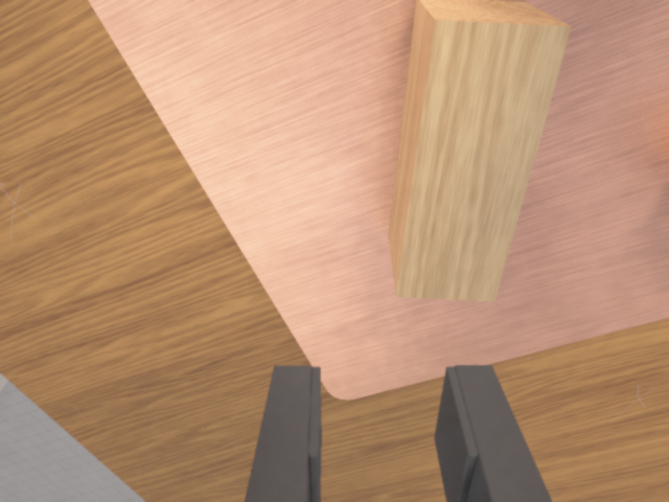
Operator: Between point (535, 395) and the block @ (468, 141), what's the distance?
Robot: Approximately 26.9 centimeters.
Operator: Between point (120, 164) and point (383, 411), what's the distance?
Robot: Approximately 27.9 centimeters.
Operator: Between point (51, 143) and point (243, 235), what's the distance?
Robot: Approximately 12.4 centimeters.
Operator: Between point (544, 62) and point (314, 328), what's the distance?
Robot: Approximately 23.8 centimeters.
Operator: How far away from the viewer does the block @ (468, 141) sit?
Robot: Depth: 23.0 centimeters.
